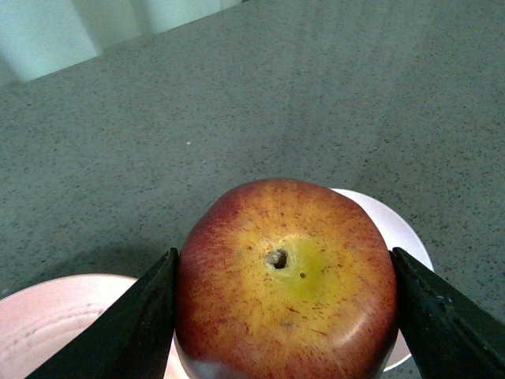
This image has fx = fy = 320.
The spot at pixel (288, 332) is 6.4 in above the tabletop.
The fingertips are 5.6 in off the tabletop.
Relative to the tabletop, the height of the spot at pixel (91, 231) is 0.0 in.
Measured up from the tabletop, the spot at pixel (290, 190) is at 6.3 in.
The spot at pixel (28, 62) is 0.7 in above the tabletop.
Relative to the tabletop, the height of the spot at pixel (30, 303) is 0.9 in.
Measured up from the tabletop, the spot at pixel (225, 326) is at 6.3 in.
